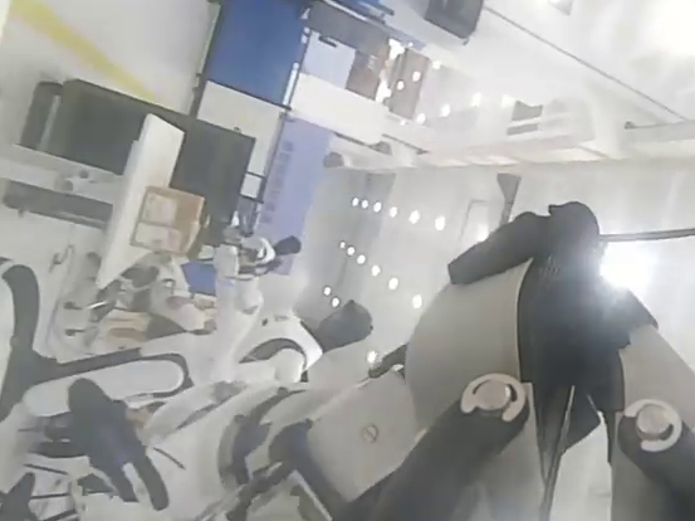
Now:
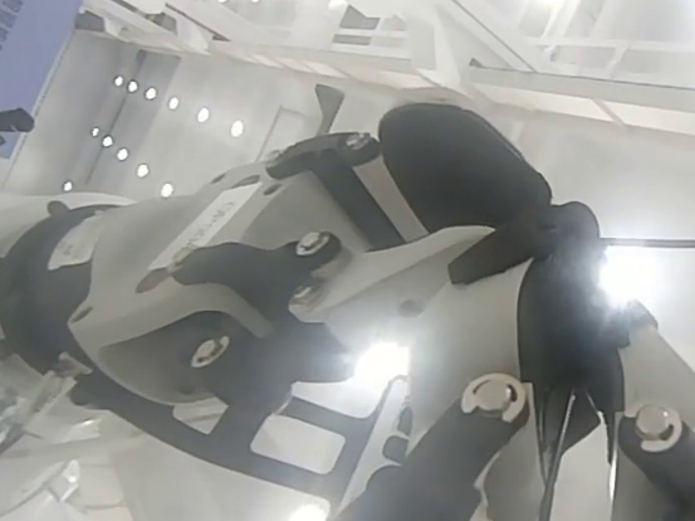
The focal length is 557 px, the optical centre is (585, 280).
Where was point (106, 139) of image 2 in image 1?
[349, 249]
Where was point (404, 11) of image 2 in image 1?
[562, 95]
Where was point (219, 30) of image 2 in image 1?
[421, 146]
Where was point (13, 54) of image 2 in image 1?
[286, 196]
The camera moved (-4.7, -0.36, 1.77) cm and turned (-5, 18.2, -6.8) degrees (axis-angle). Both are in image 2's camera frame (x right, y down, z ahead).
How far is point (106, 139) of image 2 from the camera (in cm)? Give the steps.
Match in image 1: (349, 249)
Lens distortion: small
With the camera's turn undone = (349, 249) rotated by (5, -18.2, 6.8) degrees = (104, 140)
Disparity in x = 104 - 106 = -2 px, too small to triangulate
Depth by eye ≈ 640.0 cm
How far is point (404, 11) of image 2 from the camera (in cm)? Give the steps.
Match in image 1: (562, 95)
Lens distortion: small
With the camera's turn undone = (562, 95) rotated by (5, -18.2, 6.8) degrees = (400, 13)
Disparity in x = 400 - 404 = -4 px, too small to triangulate
Depth by eye ≈ 553.6 cm
